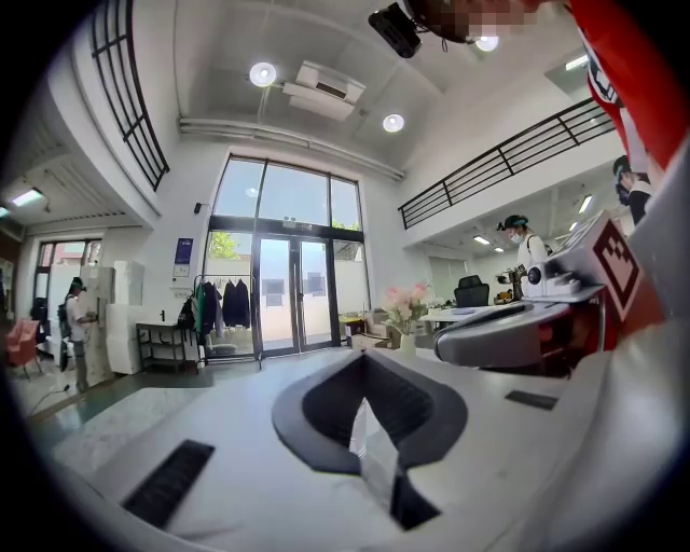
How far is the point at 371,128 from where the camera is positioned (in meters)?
3.903

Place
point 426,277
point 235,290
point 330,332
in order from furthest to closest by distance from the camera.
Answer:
point 426,277
point 330,332
point 235,290

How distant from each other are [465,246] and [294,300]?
6.141 metres

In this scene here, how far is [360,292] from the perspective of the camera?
156.00 inches

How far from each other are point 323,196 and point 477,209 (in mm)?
3703

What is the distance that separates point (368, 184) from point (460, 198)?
2563 mm

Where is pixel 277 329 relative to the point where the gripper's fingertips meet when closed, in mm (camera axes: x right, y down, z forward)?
(-1467, 1044, 2870)

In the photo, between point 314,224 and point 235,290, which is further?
point 314,224

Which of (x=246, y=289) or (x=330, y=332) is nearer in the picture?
(x=246, y=289)

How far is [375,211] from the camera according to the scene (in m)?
4.396

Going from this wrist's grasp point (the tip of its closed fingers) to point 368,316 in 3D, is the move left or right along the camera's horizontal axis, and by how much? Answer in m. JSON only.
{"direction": "right", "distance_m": 0.350}

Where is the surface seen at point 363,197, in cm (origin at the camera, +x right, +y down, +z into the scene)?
(34.9, -213.4, 430.0)

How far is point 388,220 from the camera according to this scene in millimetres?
4590

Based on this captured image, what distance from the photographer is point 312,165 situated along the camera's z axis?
12.555ft

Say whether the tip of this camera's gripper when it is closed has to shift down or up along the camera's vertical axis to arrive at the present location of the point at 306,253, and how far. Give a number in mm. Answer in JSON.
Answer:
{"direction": "up", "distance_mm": 506}

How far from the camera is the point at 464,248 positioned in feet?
18.557

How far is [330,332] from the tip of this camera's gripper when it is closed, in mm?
3596

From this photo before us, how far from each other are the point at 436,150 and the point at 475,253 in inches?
202.06

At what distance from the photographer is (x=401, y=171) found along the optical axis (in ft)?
15.329

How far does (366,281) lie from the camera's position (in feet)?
13.481

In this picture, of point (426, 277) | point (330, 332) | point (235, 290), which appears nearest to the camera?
point (235, 290)

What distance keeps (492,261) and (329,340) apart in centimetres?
741.0

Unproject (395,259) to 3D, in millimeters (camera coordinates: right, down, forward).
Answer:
(1223, -416, 4457)

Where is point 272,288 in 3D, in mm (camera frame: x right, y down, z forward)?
(-1595, 288, 3094)

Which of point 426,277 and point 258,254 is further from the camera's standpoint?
point 426,277

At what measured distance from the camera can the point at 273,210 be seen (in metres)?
3.324

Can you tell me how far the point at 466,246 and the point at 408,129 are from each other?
455.9 cm
